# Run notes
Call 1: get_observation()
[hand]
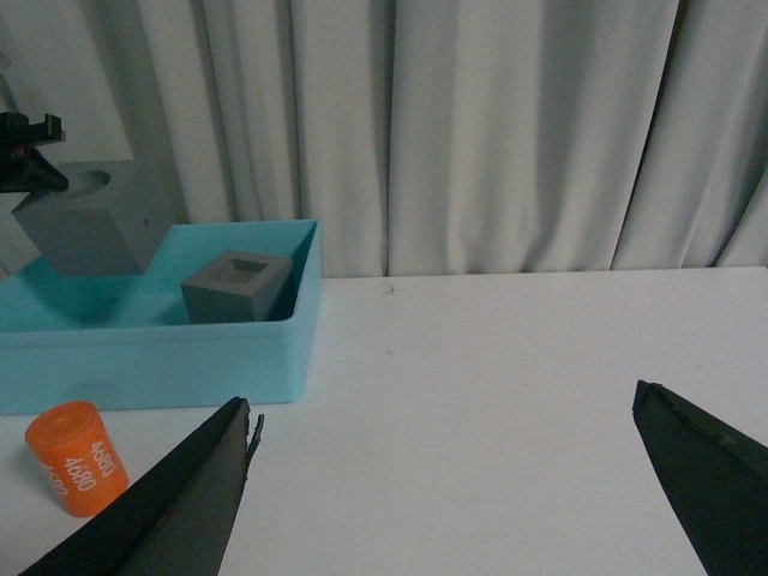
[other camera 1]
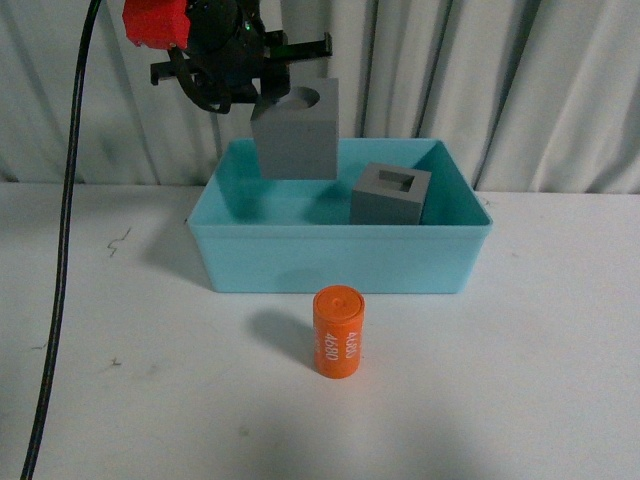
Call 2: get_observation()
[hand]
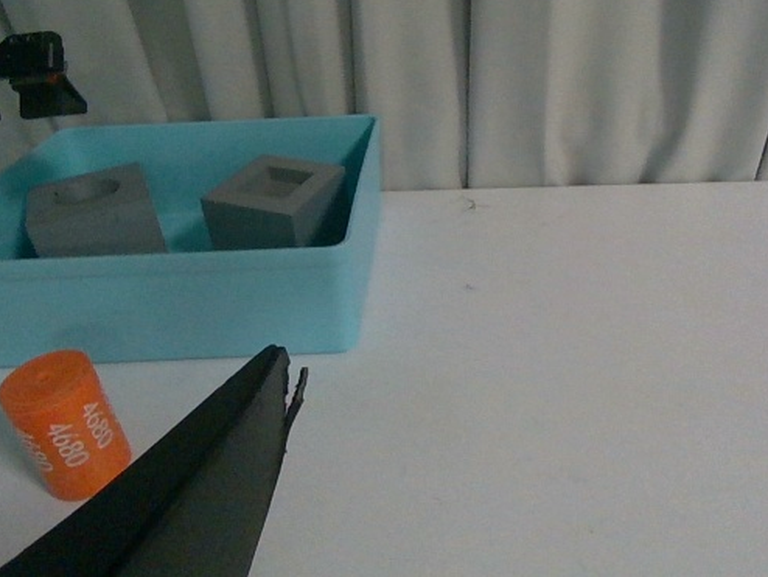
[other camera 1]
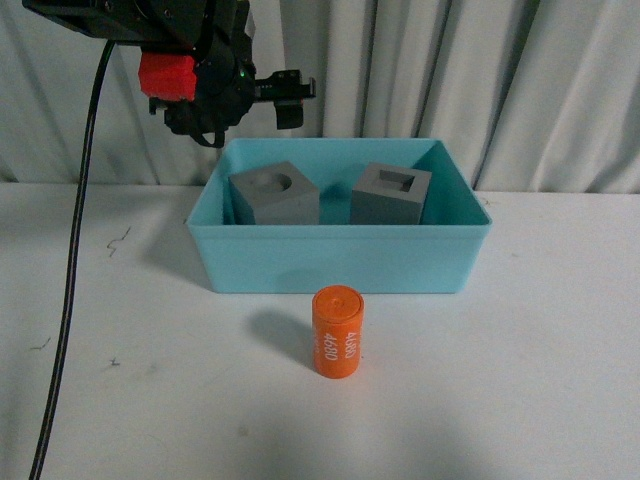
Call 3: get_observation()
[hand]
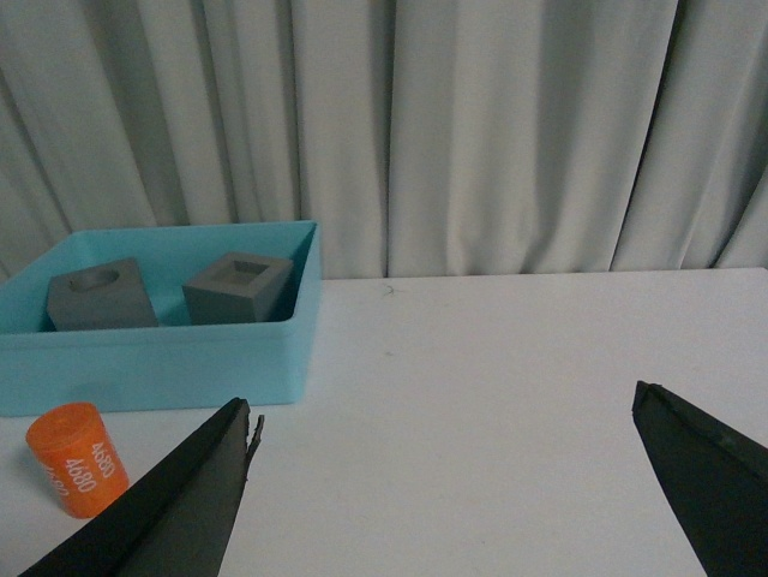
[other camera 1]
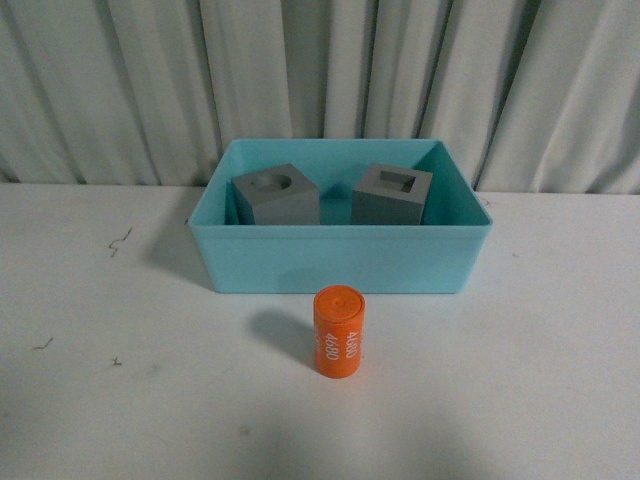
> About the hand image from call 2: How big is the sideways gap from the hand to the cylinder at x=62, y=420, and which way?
23.0 cm to the left
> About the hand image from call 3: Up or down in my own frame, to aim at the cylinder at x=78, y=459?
down
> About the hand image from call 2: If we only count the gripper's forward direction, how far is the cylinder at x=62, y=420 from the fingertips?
15.8 cm
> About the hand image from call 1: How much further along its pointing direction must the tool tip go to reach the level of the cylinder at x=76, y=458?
15.8 cm
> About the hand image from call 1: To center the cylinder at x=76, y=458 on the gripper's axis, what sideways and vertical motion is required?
23.0 cm to the left, 20.3 cm down
